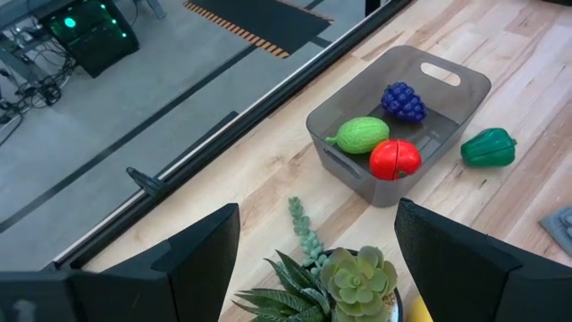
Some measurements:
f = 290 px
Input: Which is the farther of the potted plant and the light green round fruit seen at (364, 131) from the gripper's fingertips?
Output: the light green round fruit
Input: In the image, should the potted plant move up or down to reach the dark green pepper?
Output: up
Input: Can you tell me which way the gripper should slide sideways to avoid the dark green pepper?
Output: left
